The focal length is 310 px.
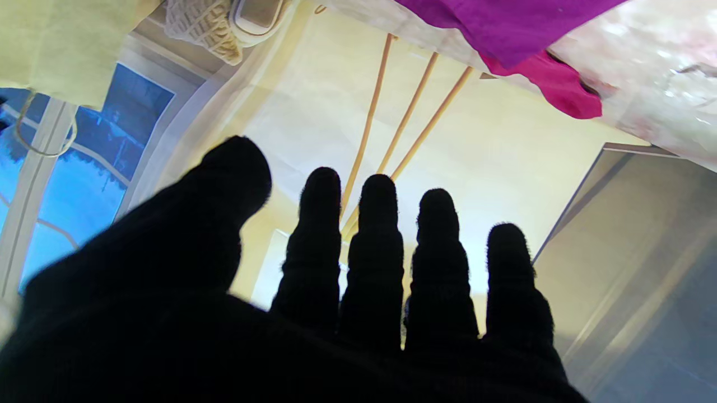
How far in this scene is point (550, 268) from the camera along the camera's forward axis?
0.48 metres

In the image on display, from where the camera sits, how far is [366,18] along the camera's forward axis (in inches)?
21.21

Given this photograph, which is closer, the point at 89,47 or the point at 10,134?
the point at 89,47

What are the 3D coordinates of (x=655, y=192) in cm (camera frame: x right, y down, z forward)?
(40.9, -0.6, 42.0)

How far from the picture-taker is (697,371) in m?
0.40

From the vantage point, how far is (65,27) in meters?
0.26

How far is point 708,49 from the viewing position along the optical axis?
0.20 m

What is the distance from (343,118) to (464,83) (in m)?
0.23

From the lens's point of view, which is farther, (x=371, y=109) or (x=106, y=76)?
(x=371, y=109)

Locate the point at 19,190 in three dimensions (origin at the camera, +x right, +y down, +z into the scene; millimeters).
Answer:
(-718, -14, 628)

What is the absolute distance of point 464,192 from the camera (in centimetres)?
53.3

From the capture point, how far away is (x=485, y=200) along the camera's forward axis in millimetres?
518

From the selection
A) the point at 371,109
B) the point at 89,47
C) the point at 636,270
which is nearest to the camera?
the point at 89,47

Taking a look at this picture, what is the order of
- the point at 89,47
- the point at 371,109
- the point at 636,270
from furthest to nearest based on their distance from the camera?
the point at 371,109 → the point at 636,270 → the point at 89,47

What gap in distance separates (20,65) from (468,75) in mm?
559

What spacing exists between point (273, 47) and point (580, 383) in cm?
81.5

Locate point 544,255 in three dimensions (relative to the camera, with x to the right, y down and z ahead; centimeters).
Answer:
(28.9, 9.2, 48.3)

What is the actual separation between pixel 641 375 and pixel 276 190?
657 mm

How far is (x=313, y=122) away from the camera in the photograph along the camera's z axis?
2.025 feet

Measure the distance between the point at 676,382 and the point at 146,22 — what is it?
44.38 inches

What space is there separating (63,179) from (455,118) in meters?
0.81

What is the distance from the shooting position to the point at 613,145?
1.438 feet
